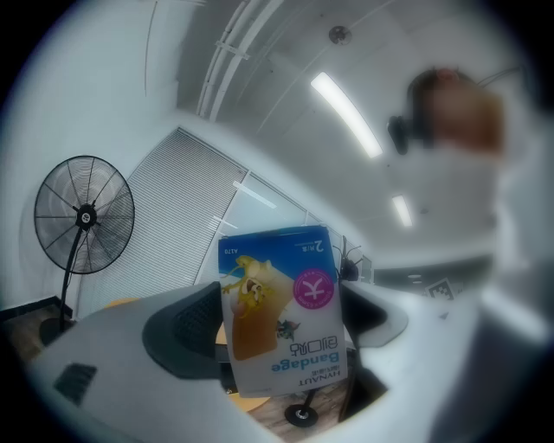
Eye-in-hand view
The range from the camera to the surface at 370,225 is 3.33 m.
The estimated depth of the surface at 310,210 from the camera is 2.11 m.
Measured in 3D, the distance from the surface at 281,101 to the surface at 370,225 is 3.73 m.
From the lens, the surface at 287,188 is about 1.95 m away.
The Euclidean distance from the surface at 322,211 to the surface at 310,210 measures 0.37 m.
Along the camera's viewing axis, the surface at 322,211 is 2.35 m out.
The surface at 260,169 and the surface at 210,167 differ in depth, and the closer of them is the surface at 210,167.
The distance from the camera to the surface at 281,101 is 1.68 m.
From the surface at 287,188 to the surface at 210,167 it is 1.11 m.
